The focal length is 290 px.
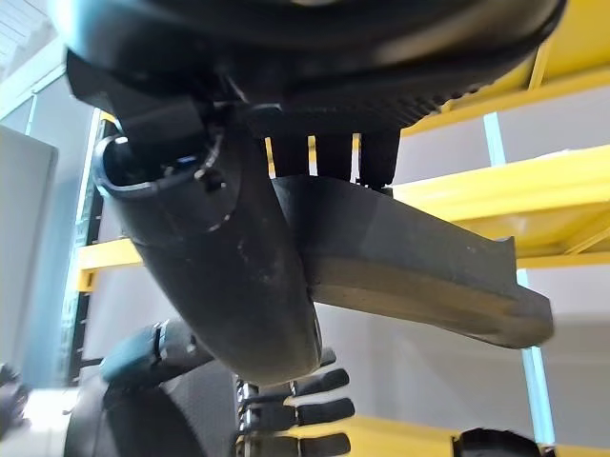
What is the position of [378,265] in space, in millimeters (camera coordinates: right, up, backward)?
(22, -8, -84)

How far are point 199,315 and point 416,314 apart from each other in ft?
0.261

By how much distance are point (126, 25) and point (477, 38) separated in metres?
0.050

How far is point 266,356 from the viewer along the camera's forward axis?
7.7cm

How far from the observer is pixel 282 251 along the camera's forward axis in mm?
61

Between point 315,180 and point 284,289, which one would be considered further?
point 315,180

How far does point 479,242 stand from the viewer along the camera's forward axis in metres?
0.115

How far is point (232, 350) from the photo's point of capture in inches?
2.90

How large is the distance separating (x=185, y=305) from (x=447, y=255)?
0.086 m

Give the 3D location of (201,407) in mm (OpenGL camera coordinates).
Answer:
(-68, -112, -191)

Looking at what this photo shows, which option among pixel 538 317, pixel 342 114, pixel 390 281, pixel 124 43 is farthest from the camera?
pixel 538 317

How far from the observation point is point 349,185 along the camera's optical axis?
0.311ft

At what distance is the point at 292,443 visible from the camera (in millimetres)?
209

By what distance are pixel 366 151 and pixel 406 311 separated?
64mm

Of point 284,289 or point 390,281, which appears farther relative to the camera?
point 390,281

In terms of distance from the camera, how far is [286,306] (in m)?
0.067

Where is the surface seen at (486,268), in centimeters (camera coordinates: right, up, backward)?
(7.1, -1.2, -11.3)

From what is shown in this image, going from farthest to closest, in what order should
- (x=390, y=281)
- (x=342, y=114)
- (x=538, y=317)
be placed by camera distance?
(x=538, y=317) > (x=390, y=281) > (x=342, y=114)

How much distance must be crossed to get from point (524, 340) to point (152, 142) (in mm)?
187

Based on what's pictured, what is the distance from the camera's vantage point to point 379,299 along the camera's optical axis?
95mm

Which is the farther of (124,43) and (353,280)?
(353,280)

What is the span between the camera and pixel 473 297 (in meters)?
0.110

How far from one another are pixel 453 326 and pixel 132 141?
131 mm
